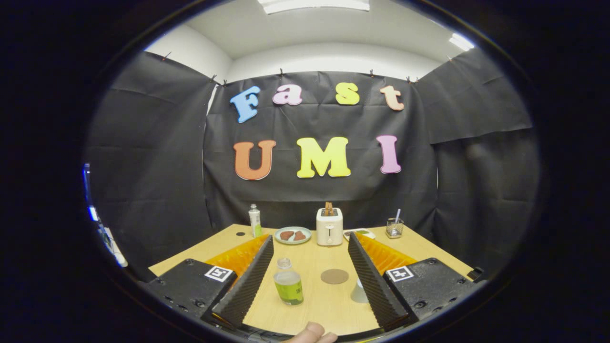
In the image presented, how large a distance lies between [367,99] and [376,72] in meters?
0.433

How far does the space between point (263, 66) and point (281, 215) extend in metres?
1.542

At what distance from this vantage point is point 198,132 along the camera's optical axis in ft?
2.936

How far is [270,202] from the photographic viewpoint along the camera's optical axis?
96.3 cm

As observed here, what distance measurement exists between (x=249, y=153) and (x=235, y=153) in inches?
4.43

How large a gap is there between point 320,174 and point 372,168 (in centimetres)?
35.1

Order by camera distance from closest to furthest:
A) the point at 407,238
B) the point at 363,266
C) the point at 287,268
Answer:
the point at 363,266 < the point at 287,268 < the point at 407,238

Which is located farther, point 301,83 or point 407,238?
point 301,83

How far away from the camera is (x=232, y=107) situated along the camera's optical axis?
3.426ft

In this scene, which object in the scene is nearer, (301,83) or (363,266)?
(363,266)

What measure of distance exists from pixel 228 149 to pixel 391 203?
1246 mm

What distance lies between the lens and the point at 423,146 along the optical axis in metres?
0.910

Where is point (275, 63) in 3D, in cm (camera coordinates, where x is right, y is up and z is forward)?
(-33.4, 124.5, 106.5)

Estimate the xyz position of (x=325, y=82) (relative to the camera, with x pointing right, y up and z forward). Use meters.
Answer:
(0.130, 0.853, 1.020)

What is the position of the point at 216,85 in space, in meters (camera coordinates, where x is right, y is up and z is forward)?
(-0.883, 0.967, 0.990)

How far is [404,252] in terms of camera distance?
0.486 metres

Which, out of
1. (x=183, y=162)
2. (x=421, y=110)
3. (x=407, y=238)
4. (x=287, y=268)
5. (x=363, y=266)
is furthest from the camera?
(x=421, y=110)

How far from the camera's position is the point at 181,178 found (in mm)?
756

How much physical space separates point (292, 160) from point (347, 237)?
0.638 m

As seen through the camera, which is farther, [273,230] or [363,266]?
[273,230]

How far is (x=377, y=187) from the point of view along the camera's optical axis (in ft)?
3.059

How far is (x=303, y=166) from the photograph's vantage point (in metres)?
0.990

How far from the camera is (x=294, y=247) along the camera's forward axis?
0.661 metres
